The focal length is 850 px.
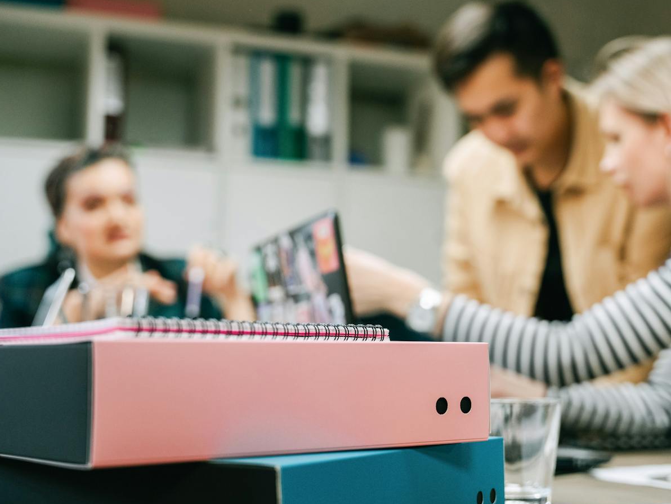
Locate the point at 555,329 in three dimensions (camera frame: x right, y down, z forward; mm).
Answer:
(337, 118, 1276)

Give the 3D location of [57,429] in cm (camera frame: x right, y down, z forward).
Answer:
(-14, 9, 43)

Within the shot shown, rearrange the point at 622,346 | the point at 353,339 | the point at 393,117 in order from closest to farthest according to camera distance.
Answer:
1. the point at 353,339
2. the point at 622,346
3. the point at 393,117

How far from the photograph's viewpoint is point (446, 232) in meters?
2.38

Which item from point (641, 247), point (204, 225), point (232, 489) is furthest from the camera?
point (204, 225)

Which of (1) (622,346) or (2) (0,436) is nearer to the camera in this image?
(2) (0,436)

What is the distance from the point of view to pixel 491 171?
7.07ft

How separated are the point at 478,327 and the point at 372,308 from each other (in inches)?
7.0

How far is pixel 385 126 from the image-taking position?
3.25 metres

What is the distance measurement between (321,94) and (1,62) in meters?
1.06

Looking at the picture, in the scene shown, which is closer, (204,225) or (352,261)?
(352,261)

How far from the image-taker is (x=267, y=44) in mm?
2794

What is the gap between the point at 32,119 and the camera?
2.93 meters

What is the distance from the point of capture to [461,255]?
7.28ft

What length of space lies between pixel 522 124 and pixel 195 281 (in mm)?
807

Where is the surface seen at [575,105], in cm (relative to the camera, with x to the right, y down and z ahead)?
(57, -35, 201)

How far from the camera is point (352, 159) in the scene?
3.01 m

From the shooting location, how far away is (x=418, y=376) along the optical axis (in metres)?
0.52

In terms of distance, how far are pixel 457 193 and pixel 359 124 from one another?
1.05m

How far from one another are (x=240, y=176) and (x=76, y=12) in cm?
69

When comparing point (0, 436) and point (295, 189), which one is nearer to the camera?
point (0, 436)

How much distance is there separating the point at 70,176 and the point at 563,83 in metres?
1.23

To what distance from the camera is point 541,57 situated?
189cm
